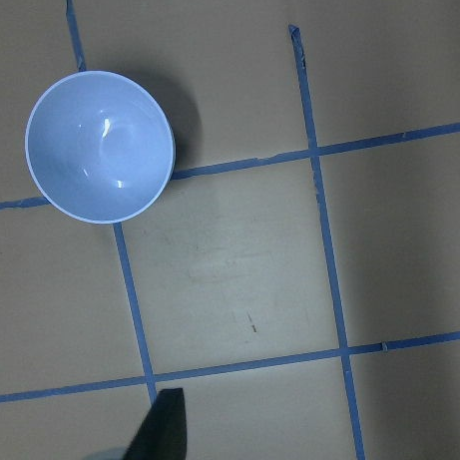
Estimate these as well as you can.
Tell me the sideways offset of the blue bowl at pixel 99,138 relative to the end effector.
Left by 0.224 meters
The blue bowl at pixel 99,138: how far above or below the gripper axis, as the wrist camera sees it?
Up by 0.119 meters
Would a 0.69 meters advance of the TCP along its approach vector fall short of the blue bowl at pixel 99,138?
No
